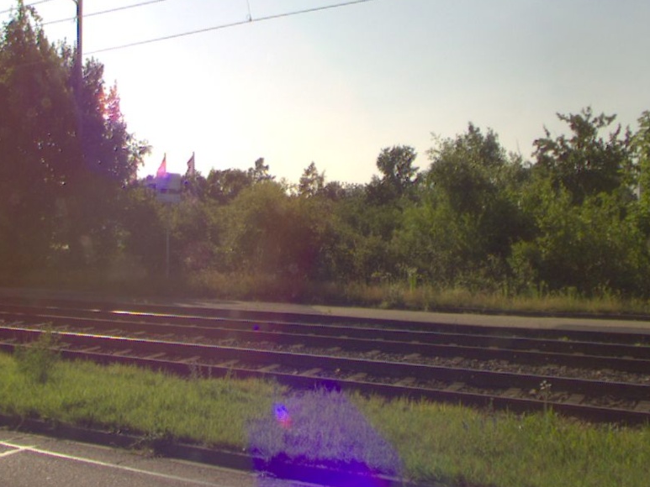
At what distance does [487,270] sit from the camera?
74.6 feet

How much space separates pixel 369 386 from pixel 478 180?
17853 millimetres

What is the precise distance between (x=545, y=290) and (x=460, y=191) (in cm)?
473

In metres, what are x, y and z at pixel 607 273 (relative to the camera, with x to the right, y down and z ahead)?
(7.35, 0.75, 23.17)

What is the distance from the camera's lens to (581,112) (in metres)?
41.1

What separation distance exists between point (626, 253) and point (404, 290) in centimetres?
622

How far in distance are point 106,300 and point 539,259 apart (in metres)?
11.4

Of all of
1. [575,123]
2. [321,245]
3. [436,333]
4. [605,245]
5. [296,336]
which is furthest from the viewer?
[575,123]

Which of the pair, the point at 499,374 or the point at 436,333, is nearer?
the point at 499,374

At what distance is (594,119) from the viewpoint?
39.9 meters

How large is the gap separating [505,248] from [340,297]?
530cm

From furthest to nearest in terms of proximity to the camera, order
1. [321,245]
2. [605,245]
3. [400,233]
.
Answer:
[400,233]
[321,245]
[605,245]

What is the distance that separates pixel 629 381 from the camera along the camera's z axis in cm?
1045

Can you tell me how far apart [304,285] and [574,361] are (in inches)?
490

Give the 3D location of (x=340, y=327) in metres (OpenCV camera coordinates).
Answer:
(0.22, 1.46, 14.97)

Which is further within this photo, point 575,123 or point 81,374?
point 575,123

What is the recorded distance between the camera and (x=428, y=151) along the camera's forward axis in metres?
26.2

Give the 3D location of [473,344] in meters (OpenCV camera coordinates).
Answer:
(2.34, 1.57, 13.86)

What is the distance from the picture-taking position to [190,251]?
27.3m

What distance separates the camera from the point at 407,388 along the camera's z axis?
9184 millimetres

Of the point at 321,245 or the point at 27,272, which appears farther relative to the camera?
the point at 27,272

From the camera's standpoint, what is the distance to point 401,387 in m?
9.06

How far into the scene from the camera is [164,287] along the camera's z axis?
2544cm
